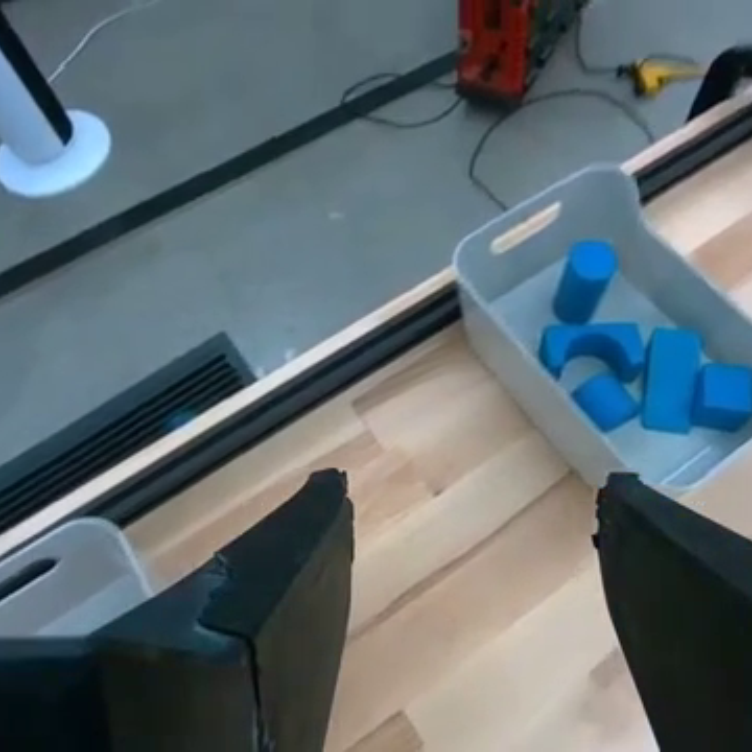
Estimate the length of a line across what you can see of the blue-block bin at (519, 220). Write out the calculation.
True span ≈ 20.8 cm
Opposite edges: (526, 200), (737, 454)
Span in the image = √((737 − 526)² + (454 − 200)²) = 330 px
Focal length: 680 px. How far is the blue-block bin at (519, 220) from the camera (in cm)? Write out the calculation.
Distance from the camera = focal length × true span ÷ span in the image = 680 × 20.8 ÷ 330 = 42.9 cm
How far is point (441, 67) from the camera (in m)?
1.85
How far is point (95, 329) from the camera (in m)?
1.52
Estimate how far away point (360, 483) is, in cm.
43.3
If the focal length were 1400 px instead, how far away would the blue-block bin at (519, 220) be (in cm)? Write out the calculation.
Distance from the camera = focal length × true span ÷ span in the image = 1400 × 20.8 ÷ 330 = 88.2 cm
